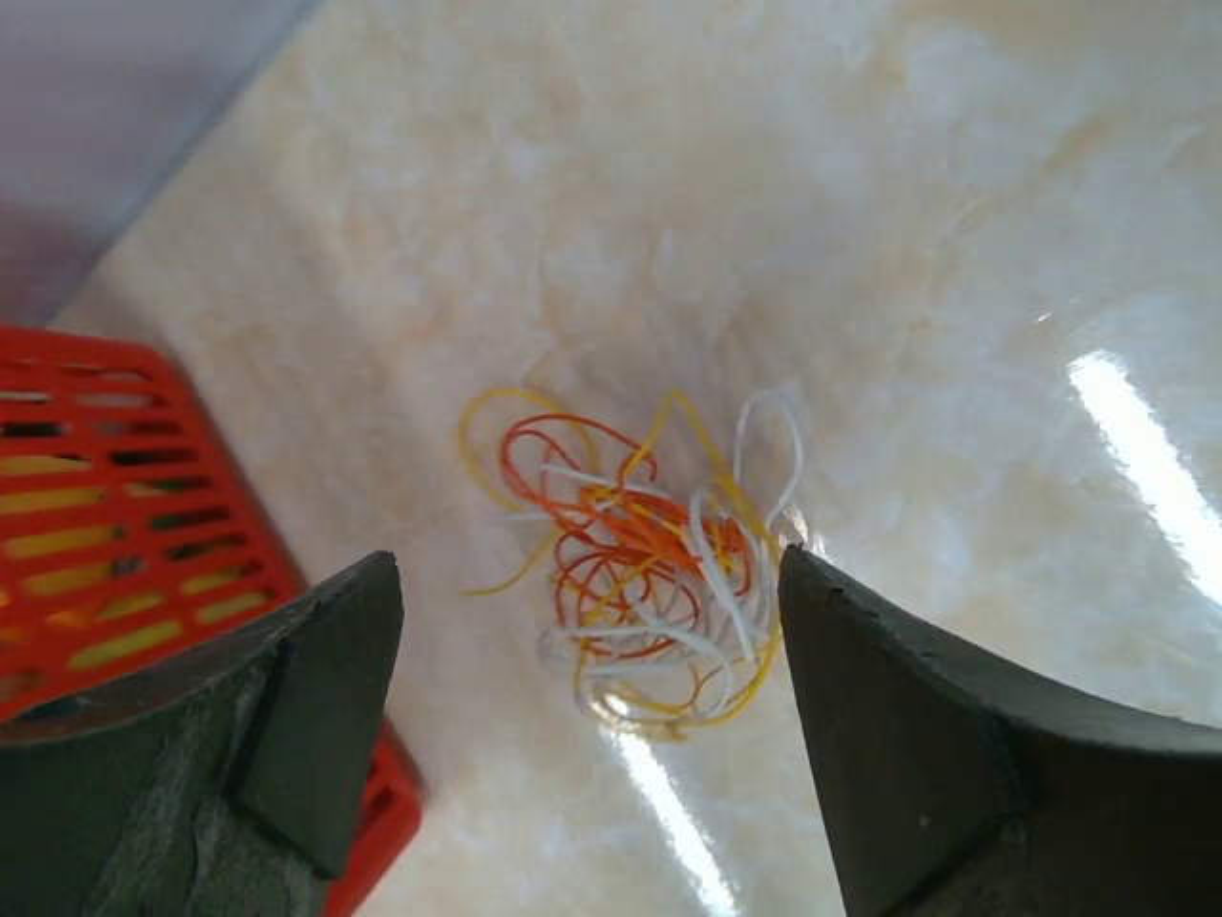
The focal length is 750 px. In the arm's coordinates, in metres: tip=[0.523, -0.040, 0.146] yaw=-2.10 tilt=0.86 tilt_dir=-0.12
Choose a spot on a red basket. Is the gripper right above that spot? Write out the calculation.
Red basket: at (142, 553)
Where the gripper would land: (740, 494)
Gap right in the picture ~ -0.204 m
Gap up in the picture ~ -0.025 m
Picture right, in the arm's axes = (cos(yaw), sin(yaw)) = (cos(-2.10), sin(-2.10)) = (-0.505, -0.863)
Picture up, in the arm's axes = (-sin(yaw), cos(yaw)) = (0.863, -0.505)
Move = gap right * picture right + gap up * picture up = -0.204 * (-0.505, -0.863) + (-0.025) * (0.863, -0.505) = (0.081, 0.189) m
Goal = tip + move = (0.523, -0.040) + (0.081, 0.189) = (0.604, 0.149) m
Length of the move = sqrt(0.081**2 + 0.189**2) = 0.206 m
Lined up (within 0.02 m)? 0.206 >= 0.02, so no
